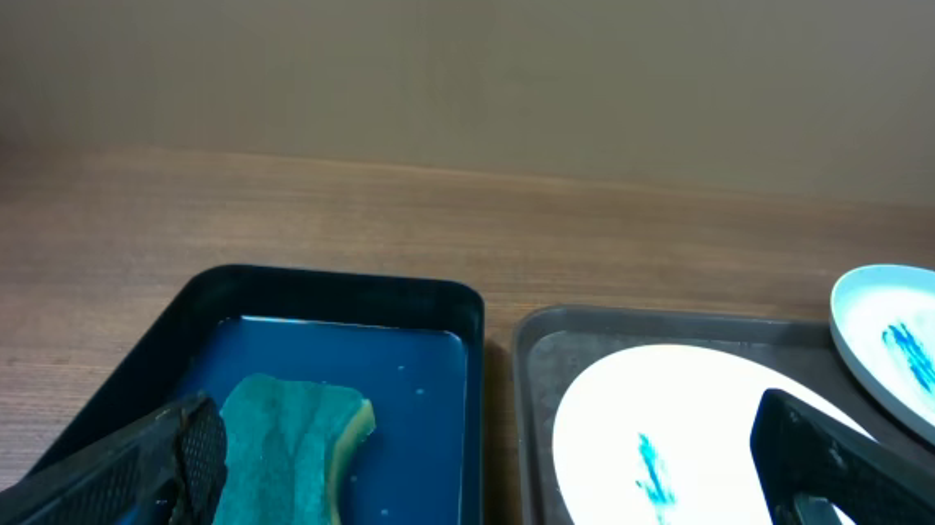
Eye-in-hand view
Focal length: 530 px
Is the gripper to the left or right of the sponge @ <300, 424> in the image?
right
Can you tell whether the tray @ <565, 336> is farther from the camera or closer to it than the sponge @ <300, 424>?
farther
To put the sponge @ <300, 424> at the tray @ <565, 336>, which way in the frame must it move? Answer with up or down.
up
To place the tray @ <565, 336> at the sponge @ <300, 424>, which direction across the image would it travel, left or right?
left
